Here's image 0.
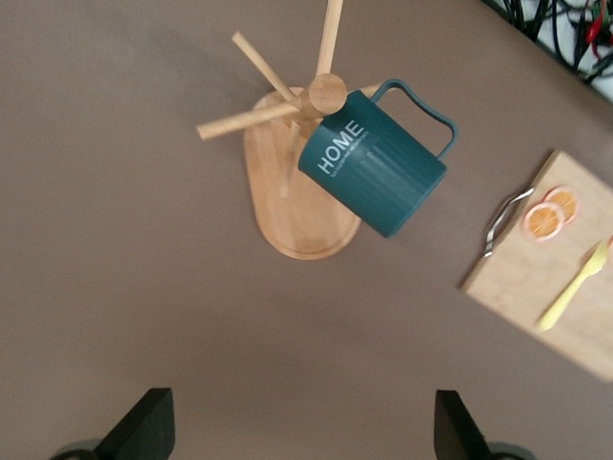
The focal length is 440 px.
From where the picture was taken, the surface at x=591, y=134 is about 61.6 cm away.
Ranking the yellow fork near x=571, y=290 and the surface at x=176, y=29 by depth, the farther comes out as the yellow fork near x=571, y=290.
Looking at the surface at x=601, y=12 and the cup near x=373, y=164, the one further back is the surface at x=601, y=12.
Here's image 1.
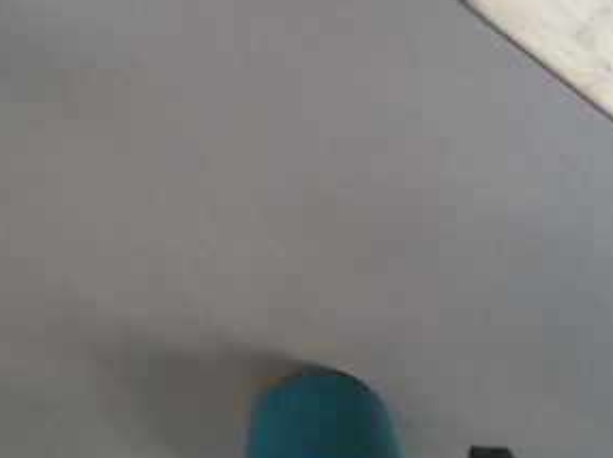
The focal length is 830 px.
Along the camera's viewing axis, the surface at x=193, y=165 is 40.1 cm out.
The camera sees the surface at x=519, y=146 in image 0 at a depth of 60.6 cm.
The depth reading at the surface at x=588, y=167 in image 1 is 40.8 cm.
